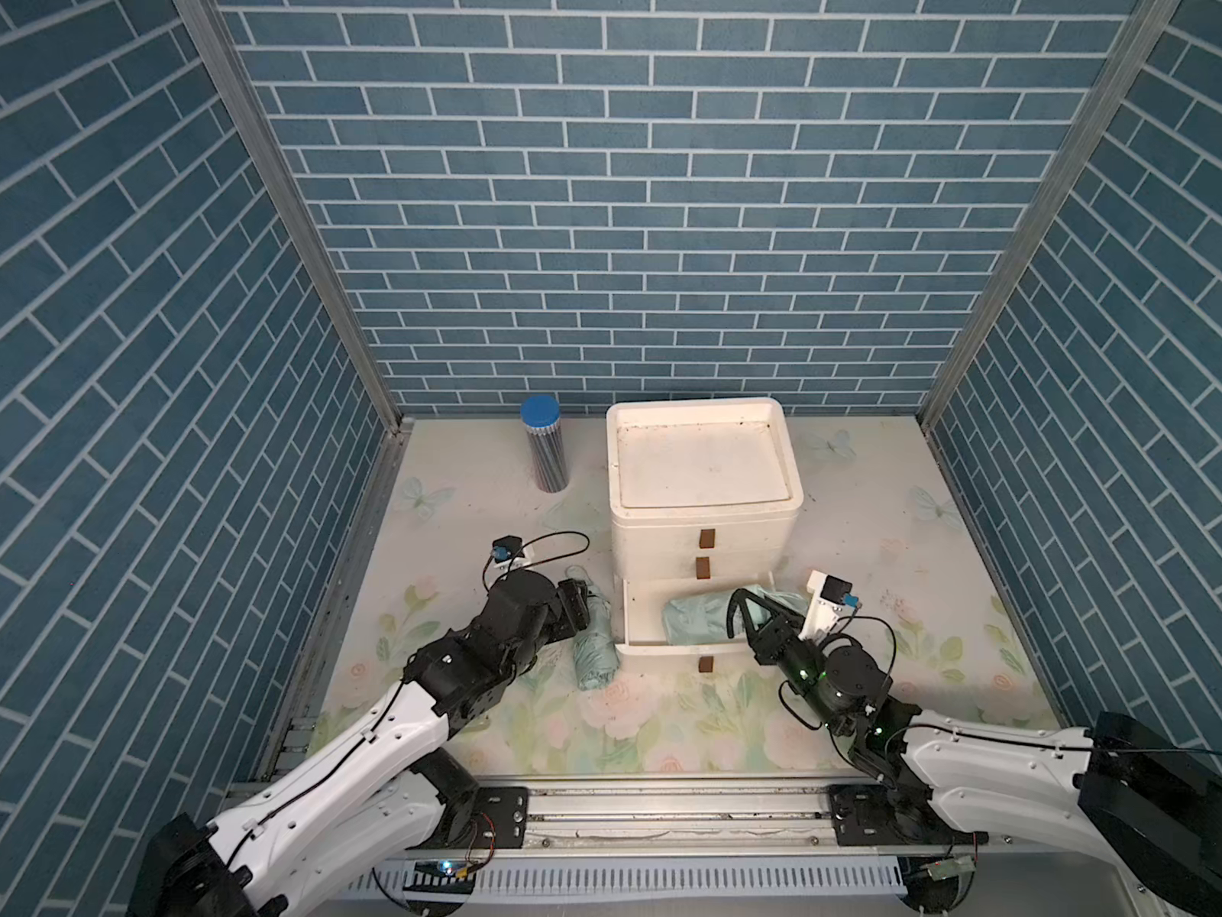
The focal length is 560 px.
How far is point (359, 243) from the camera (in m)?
0.956
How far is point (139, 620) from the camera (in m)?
0.633
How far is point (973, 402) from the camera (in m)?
1.131
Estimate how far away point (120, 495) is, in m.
0.611
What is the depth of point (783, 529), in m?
0.815
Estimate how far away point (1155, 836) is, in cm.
42.6
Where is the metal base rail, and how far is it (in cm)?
(567, 819), 76.7 cm
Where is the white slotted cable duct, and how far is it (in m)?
(820, 877), 0.716 m
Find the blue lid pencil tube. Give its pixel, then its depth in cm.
(540, 414), 96.1 cm
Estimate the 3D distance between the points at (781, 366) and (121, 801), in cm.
117.0
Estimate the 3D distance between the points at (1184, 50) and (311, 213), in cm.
122.9
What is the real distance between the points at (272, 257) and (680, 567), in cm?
79.9
